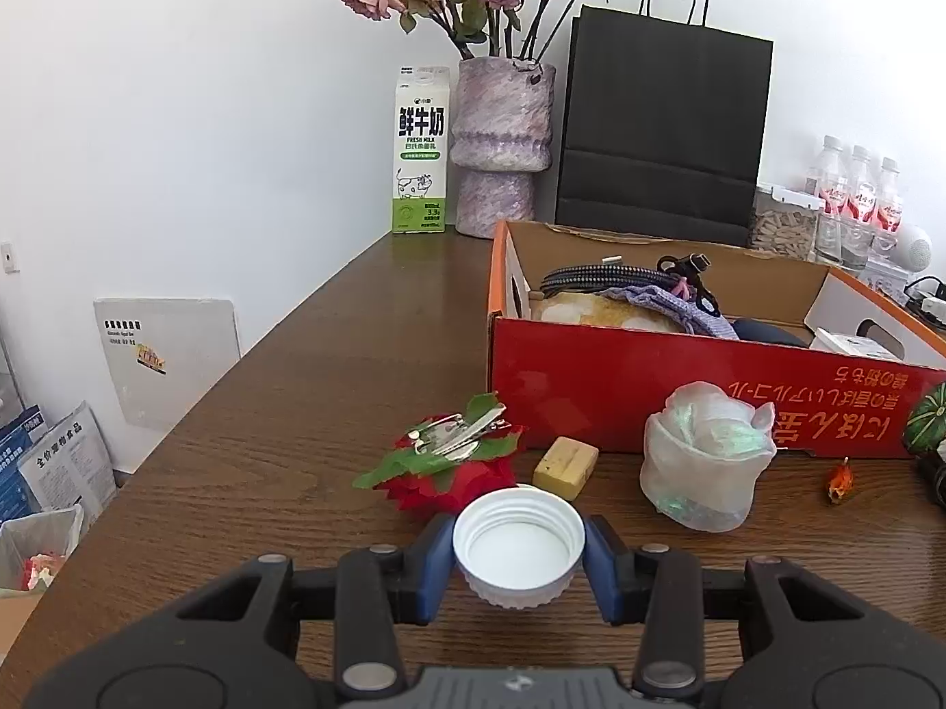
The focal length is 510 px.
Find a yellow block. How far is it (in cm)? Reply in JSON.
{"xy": [565, 469], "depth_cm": 23.3}
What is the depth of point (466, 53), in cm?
53.1
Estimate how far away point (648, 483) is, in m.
0.213
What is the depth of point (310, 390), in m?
0.301
